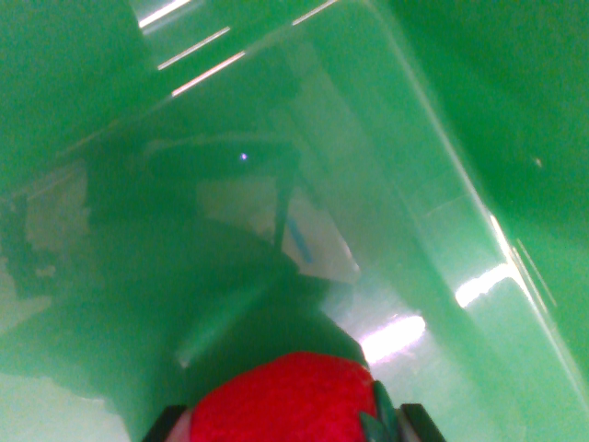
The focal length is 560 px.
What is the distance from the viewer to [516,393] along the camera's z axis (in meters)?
0.173

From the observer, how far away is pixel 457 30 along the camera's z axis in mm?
133

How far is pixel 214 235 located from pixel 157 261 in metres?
0.016

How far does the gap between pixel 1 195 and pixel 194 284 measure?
5.1 cm

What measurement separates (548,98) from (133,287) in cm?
10.9

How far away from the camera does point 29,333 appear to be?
0.468 feet

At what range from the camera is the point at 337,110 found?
0.490 feet

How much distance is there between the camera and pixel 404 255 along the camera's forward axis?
0.159 m

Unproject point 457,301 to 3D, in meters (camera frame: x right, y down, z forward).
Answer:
(0.046, 0.022, 0.165)

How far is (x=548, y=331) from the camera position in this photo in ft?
0.557

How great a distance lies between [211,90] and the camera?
0.142 meters

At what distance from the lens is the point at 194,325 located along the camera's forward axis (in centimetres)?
15.1

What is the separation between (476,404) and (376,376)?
0.110 ft

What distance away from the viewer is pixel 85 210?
0.141m

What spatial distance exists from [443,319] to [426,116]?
59 mm

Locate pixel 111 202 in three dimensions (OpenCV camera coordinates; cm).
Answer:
(-4.7, -0.6, 14.2)

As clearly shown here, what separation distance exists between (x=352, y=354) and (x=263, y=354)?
0.025 m

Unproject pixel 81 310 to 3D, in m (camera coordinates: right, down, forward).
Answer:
(-0.055, 0.021, 0.144)
